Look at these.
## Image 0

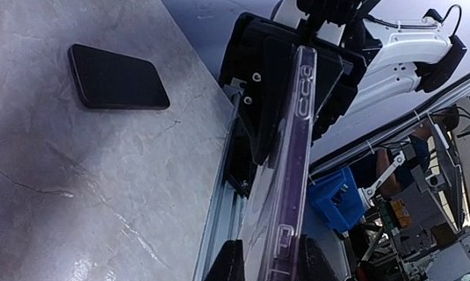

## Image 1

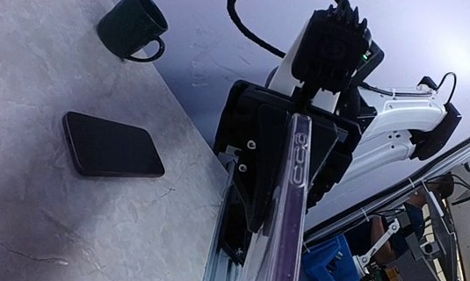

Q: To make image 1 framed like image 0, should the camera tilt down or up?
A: Down
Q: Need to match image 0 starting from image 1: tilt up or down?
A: Down
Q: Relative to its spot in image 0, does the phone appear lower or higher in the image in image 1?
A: Lower
